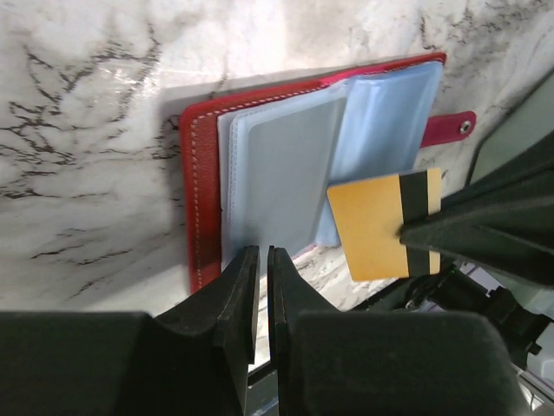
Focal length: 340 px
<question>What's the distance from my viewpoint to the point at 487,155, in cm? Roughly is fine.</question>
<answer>31</answer>
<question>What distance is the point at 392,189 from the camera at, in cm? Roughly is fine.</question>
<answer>17</answer>
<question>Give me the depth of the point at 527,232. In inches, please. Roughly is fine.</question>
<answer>6</answer>
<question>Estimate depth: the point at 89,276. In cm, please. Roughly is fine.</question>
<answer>12</answer>
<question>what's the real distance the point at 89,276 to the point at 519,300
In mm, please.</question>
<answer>467</answer>
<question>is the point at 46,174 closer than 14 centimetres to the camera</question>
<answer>Yes.</answer>
